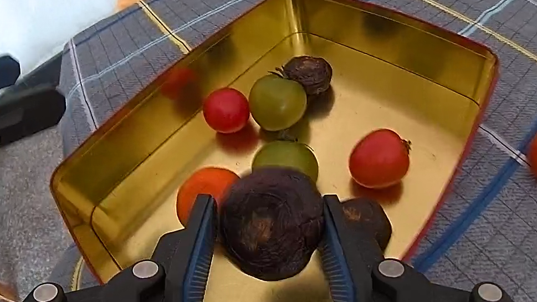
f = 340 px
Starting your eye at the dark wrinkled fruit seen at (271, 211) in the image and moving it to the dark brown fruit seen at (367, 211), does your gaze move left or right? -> Right.
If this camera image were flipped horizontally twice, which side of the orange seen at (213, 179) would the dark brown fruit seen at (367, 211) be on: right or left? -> Right.
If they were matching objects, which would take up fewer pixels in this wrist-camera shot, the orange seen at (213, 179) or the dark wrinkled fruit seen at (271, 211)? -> The orange.
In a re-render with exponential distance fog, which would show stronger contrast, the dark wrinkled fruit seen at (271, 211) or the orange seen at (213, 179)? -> The dark wrinkled fruit.
